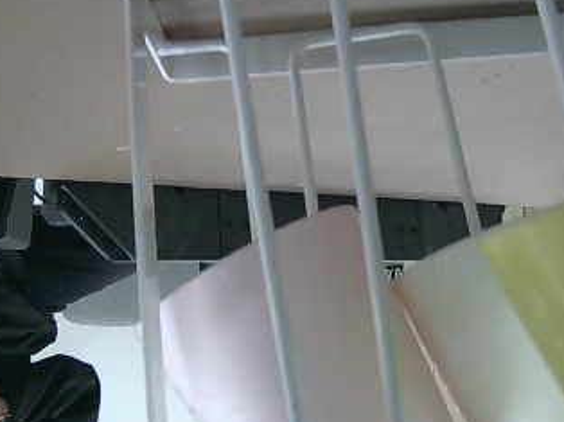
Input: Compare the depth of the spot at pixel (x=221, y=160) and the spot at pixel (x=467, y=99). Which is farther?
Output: The spot at pixel (x=221, y=160) is further away.
